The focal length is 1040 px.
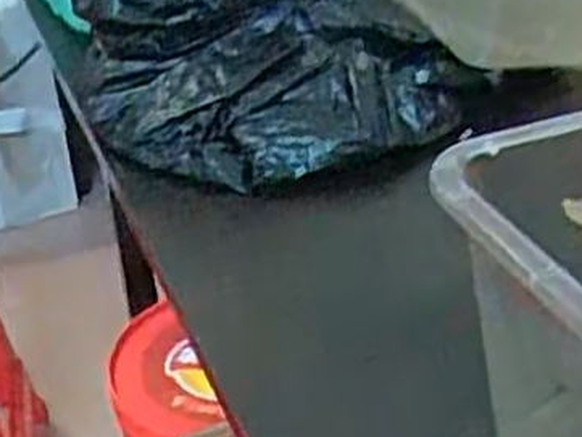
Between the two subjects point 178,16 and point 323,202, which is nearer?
point 323,202

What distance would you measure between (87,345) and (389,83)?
1120mm

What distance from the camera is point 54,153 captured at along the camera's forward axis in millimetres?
1768

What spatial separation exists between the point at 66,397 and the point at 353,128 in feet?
3.819

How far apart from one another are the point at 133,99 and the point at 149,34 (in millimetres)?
42

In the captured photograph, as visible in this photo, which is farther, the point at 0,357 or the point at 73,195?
the point at 73,195

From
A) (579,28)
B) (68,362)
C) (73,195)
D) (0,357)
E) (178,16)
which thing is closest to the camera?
(178,16)

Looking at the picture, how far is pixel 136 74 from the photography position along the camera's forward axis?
65.8 cm

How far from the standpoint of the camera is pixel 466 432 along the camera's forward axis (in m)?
0.394

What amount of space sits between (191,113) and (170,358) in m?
0.486

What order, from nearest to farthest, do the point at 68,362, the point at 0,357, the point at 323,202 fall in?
the point at 323,202
the point at 0,357
the point at 68,362

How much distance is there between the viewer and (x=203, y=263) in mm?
612

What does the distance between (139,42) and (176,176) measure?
0.100 meters

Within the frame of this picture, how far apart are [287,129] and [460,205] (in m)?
0.311

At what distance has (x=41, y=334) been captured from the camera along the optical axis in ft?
5.396

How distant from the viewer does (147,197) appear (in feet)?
2.056

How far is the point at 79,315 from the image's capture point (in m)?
1.648

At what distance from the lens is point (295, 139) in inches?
23.87

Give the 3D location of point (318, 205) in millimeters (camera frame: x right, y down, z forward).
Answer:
(15, -7, 589)

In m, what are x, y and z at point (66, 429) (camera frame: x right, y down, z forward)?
(-0.360, 0.339, 1.661)

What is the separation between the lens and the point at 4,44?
62.32 inches

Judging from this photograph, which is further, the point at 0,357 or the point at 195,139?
the point at 0,357

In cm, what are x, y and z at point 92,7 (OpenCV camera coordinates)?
(-13.0, -13.9, 67.6)
